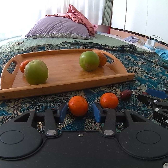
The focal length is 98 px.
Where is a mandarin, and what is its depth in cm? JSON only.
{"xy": [78, 107], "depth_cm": 14.7}
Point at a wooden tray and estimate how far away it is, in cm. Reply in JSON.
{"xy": [68, 88], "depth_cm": 20.5}
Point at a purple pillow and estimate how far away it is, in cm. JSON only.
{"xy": [57, 29], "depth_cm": 84.8}
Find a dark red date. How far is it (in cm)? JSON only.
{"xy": [125, 94], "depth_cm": 19.3}
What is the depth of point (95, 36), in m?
1.06
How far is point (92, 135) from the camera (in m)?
0.06
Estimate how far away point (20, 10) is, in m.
1.04
